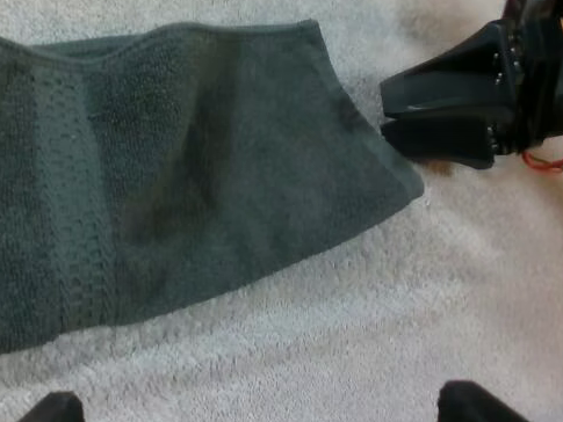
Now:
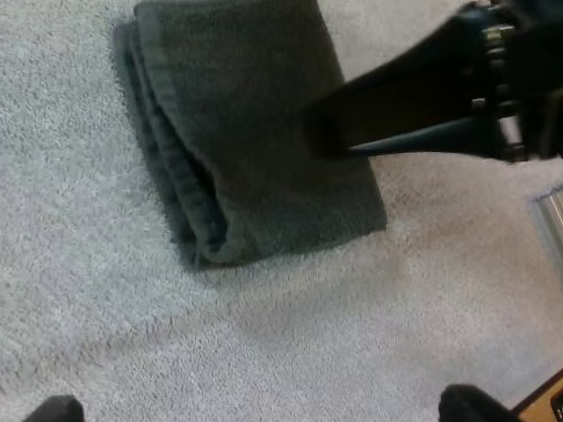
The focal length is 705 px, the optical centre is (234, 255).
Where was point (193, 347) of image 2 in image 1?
[253, 387]
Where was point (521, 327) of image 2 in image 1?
out of view
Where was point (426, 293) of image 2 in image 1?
[482, 353]
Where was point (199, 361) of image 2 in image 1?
[258, 401]
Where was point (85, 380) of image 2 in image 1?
[151, 411]
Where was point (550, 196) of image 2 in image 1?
out of view
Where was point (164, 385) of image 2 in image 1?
out of view
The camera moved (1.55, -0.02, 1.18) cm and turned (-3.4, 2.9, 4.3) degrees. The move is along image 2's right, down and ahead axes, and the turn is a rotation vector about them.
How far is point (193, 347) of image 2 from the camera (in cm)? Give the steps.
In image 1: (253, 387)
Lens distortion: small
With the camera's turn undone = (253, 387) rotated by (3.4, -2.9, -4.3) degrees = (226, 344)
Disparity in x = 226 − 193 = 33 px
Pixels from centre = 226 − 234 = -8 px
Depth = (focal length × move right − pixels from centre × move ahead) ÷ disparity = (705 × 1.55 − (-8) × 1.18) ÷ 33 = (1092.75 − (-9.44)) ÷ 33 = 1102.19 ÷ 33 = 33.4 cm
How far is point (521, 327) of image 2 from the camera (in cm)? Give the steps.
In image 1: out of view, so can't triangulate
Depth by eye ≈ 49.8 cm
